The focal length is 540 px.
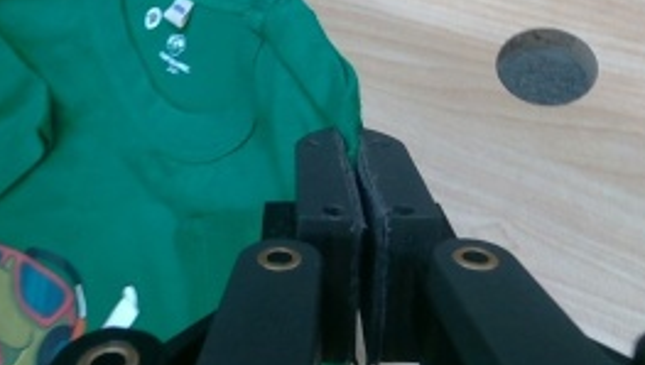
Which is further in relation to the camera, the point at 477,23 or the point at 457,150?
the point at 477,23

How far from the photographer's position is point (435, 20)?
30.5 centimetres

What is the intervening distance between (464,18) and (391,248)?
255 mm

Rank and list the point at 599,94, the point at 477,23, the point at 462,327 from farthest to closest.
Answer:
the point at 477,23 → the point at 599,94 → the point at 462,327

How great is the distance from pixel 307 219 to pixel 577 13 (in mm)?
271

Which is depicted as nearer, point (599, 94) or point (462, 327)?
point (462, 327)

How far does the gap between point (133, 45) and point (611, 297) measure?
0.792 feet

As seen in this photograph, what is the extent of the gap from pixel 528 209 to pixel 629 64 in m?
0.096

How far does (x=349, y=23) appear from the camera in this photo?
0.314 metres

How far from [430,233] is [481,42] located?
0.788 feet

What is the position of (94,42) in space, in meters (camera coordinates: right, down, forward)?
(-0.111, -0.068, 0.250)

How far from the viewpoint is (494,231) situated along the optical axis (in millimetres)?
252

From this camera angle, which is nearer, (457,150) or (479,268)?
(479,268)

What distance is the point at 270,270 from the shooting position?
0.070 metres

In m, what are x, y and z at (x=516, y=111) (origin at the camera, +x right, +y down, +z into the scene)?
(0.099, -0.037, 0.274)

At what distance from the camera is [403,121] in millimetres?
283

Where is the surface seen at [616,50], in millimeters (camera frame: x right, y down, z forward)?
(153, -69, 278)

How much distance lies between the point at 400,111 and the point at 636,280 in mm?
131

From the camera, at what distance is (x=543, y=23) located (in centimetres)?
29.2

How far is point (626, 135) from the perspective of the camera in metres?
0.259

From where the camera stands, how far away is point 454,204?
26.1cm

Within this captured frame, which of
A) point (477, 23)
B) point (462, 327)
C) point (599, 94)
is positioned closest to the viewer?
point (462, 327)

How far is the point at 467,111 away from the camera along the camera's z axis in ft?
0.915
